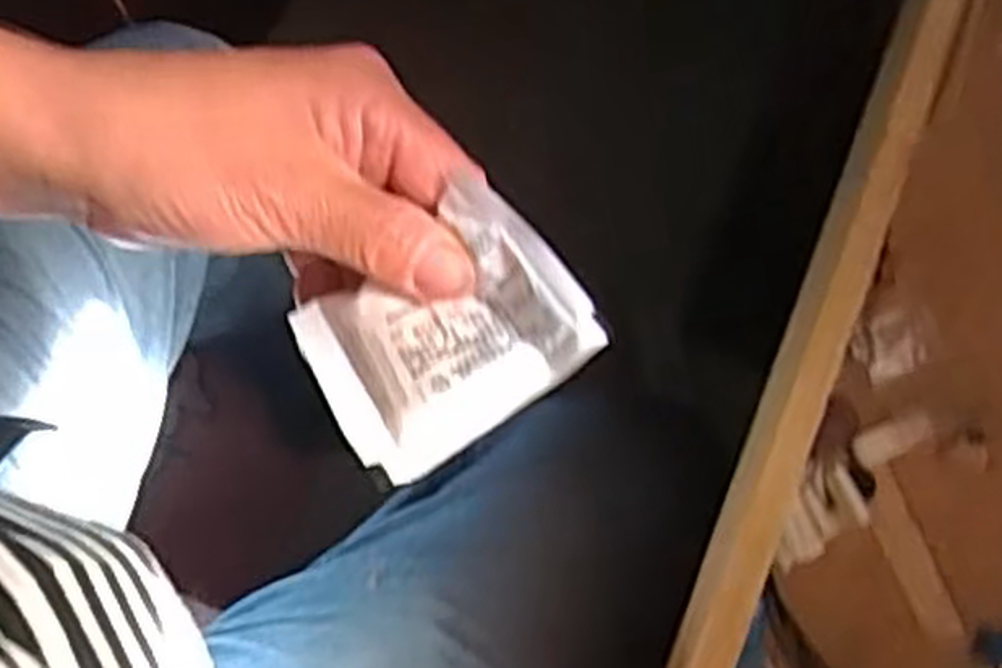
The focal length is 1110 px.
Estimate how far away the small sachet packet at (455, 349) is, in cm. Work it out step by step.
Edge pixels: (332, 416), (552, 249)
True span ≈ 7.3 cm
Span in the image = √((552 − 332)² + (416 − 249)²) = 276 px
Depth = focal length × true span / span in the image = 1110 × 7.3 / 276 = 29.4 cm
